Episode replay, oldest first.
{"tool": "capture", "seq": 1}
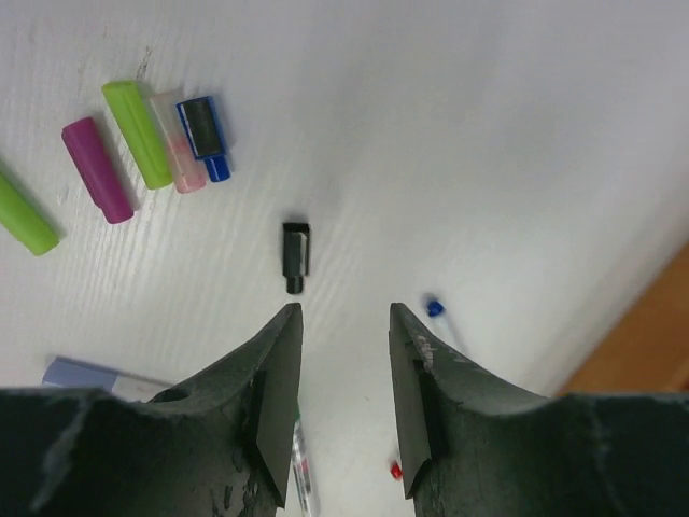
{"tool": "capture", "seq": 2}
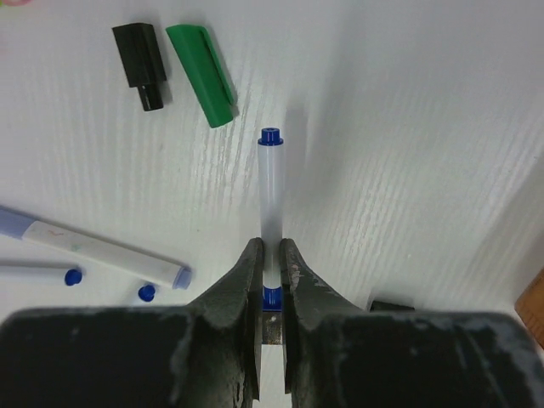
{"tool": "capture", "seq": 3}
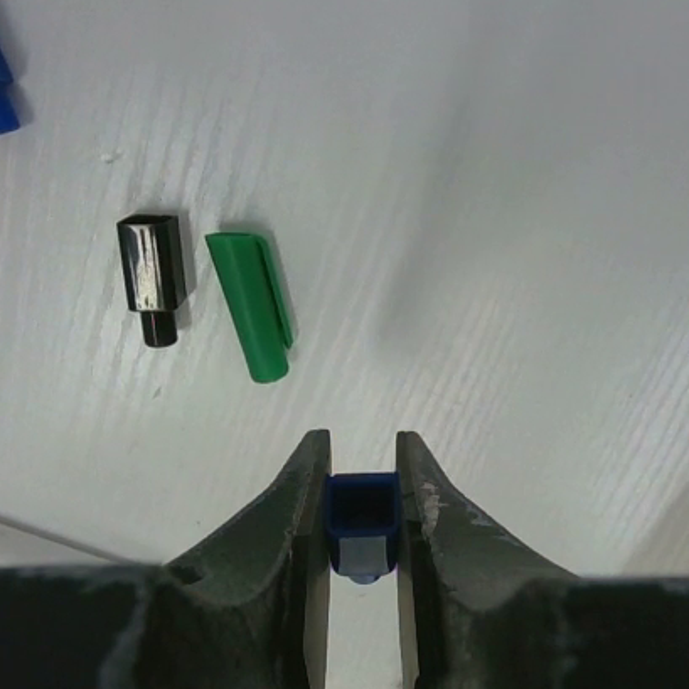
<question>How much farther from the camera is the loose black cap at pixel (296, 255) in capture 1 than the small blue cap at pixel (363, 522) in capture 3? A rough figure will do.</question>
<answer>7 centimetres.</answer>
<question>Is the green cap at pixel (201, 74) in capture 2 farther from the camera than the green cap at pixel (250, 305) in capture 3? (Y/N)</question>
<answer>N.</answer>
